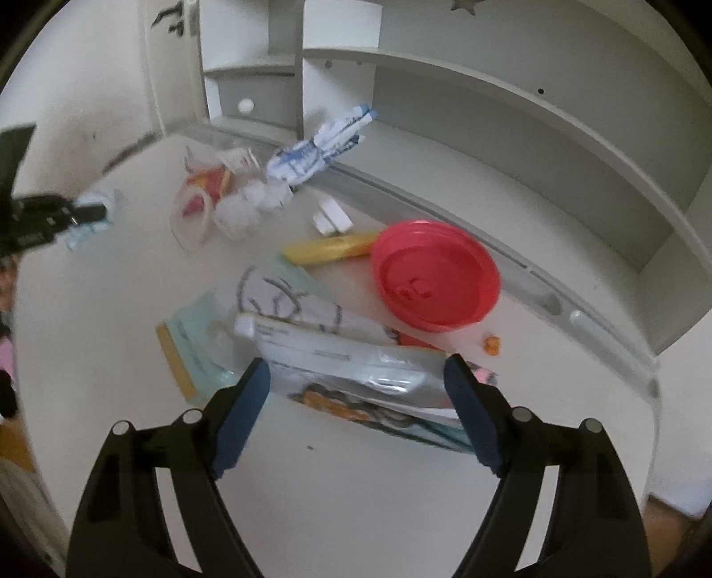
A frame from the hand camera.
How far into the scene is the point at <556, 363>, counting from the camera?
around 16.2 centimetres
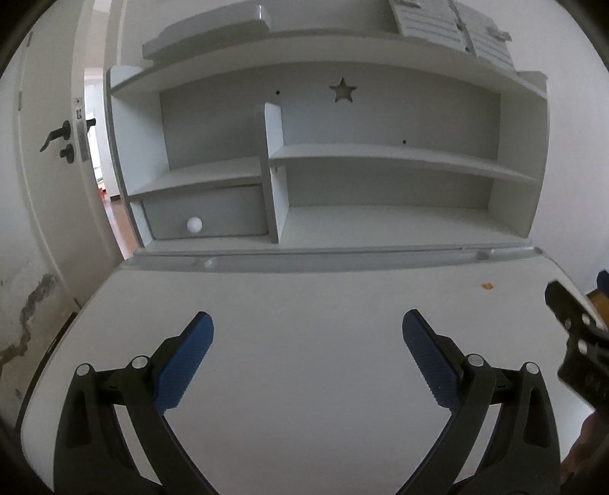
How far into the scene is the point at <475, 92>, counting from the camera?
around 30.3 centimetres
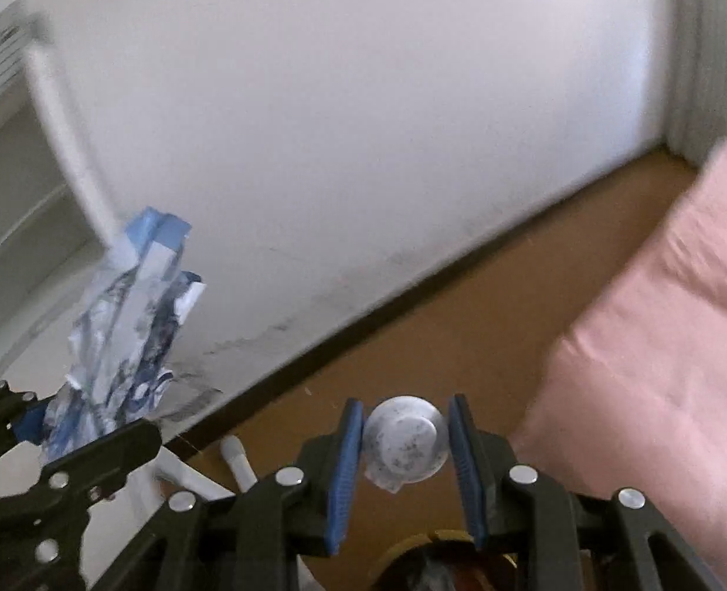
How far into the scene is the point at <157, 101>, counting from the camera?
around 49.0 centimetres
